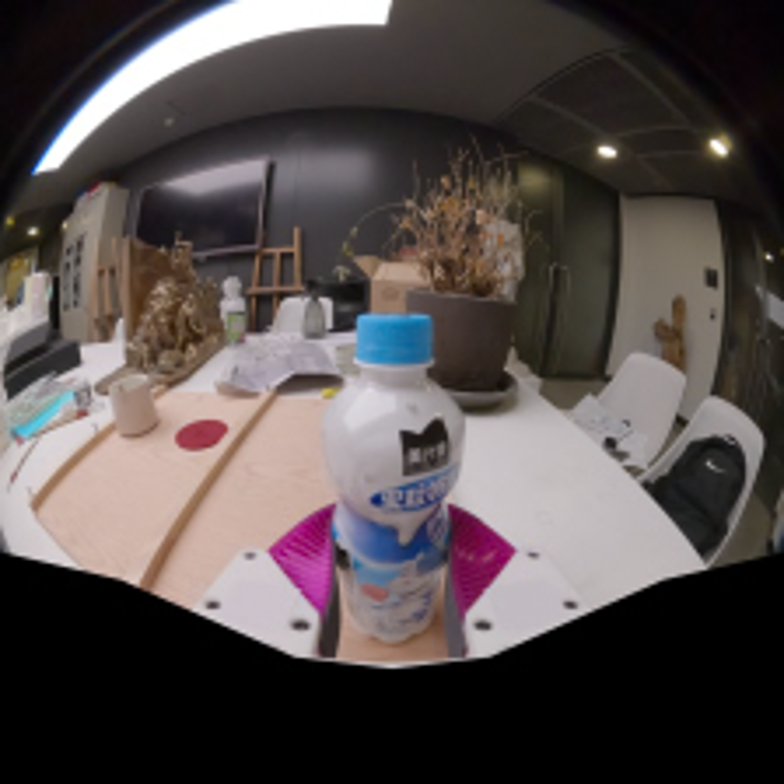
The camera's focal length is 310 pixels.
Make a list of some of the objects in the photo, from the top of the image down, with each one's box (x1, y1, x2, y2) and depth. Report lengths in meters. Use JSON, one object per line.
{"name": "black television", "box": [133, 158, 270, 259], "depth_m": 1.978}
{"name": "wooden easel", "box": [245, 228, 304, 329], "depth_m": 2.297}
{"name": "brown wood sculpture", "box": [94, 238, 224, 396], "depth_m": 0.673}
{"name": "cardboard box", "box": [354, 256, 427, 315], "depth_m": 0.855}
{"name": "white chair", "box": [273, 298, 332, 332], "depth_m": 1.835}
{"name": "wooden board", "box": [94, 343, 224, 396], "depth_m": 0.738}
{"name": "red round coaster", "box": [175, 420, 228, 452], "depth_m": 0.390}

